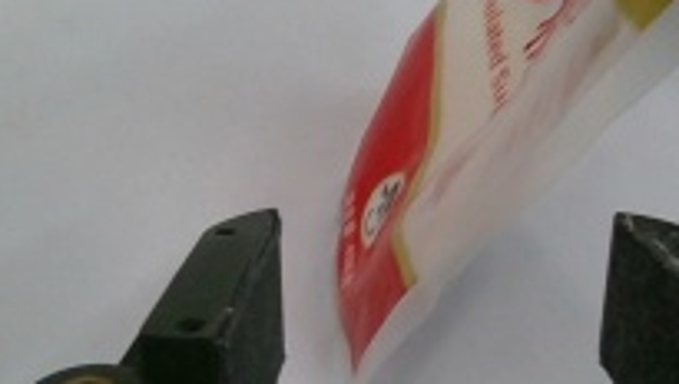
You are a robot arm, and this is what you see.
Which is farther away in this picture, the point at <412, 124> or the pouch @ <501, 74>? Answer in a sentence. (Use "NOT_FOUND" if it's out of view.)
As for the point at <412, 124> and the pouch @ <501, 74>, the farther away is the point at <412, 124>.
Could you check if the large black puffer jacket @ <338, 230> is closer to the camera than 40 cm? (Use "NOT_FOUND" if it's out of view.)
NOT_FOUND
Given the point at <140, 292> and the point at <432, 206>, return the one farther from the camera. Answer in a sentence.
For the point at <140, 292> versus the point at <432, 206>, the deeper object is the point at <140, 292>.
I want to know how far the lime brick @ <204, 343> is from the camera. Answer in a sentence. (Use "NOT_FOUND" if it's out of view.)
NOT_FOUND
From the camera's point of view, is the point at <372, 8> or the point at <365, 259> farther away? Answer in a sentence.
Between the point at <365, 259> and the point at <372, 8>, the greater distance from the camera belongs to the point at <372, 8>.
